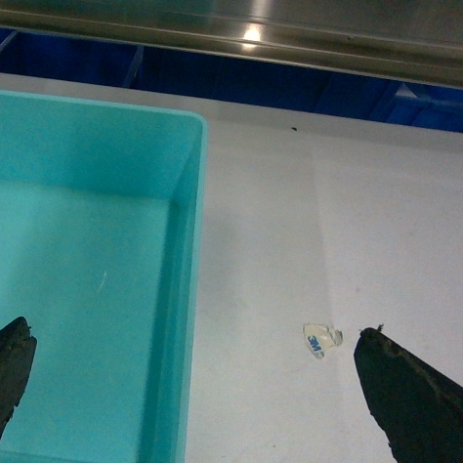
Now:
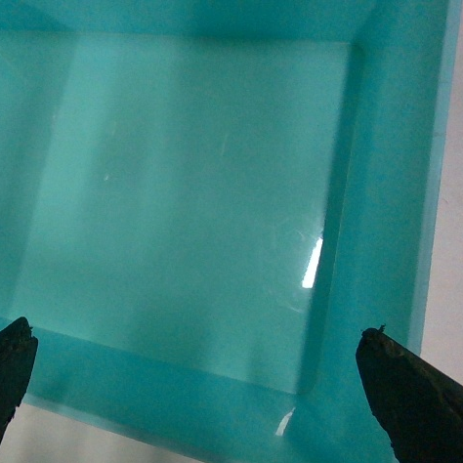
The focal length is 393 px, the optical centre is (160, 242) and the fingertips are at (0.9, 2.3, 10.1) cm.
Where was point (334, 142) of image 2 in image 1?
[161, 265]
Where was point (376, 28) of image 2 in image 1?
[182, 193]
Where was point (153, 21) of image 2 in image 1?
[36, 173]
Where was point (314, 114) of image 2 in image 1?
[149, 246]
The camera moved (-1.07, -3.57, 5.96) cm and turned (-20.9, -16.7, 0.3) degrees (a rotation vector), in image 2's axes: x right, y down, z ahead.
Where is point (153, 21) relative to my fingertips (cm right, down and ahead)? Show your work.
Match in image 1: (36, 173)
Lens distortion: small, but there's too little parallax to triangulate reliably
Estimated depth ≈ 27.5 cm
Right of the camera = (x − centre x) × depth ÷ focal length = (153 − 160) × 27.5 ÷ 393 = -0.5 cm
Down from the camera = (y − centre y) × depth ÷ focal length = (21 − 242) × 27.5 ÷ 393 = -15.5 cm
From the fingertips = (right, down, depth) − fingertips = (-0.5, -15.5, 27.5) − (0.9, 2.3, 10.1) = (-1.4, -17.8, 17.4) cm
Between the fingers? no
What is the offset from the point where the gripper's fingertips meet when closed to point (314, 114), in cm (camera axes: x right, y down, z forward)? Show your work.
Match in image 1: (149, 246)
Lens distortion: small
With the camera's turn undone = (149, 246) rotated by (20.9, 16.7, -0.3) degrees = (270, 92)
Shift in x = 270 − 314 = -44 px
Pixels from centre = 270 − 160 = 110 px
Depth = (focal length × move right − pixels from centre × move ahead) ÷ shift = (393 × (-1.07) − 110 × 5.96) ÷ (-44) = (-420.51 − 655.6) ÷ (-44) = -1076.11 ÷ (-44) = 24.5 cm
Right of the camera = (x − centre x) × depth ÷ focal length = (314 − 160) × 24.5 ÷ 393 = 9.6 cm
Down from the camera = (y − centre y) × depth ÷ focal length = (114 − 242) × 24.5 ÷ 393 = -8.0 cm
From the fingertips = (right, down, depth) − fingertips = (9.6, -8.0, 24.5) − (0.9, 2.3, 10.1) = (8.7, -10.3, 14.4) cm
Between the fingers? no
